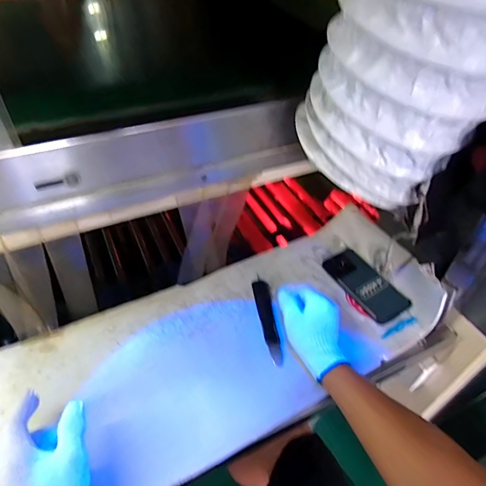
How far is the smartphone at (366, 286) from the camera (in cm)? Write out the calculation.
Edge pixels: (330, 256), (398, 316)
True size across the line of sight ~ 17.1 cm
Size in pixels = sqrt((398 - 330)**2 + (316 - 256)**2) = 91 px
Focal length ~ 370 px
Distance = focal length * true size / size in pixels = 370 * 17.1 / 91 = 69.5 cm
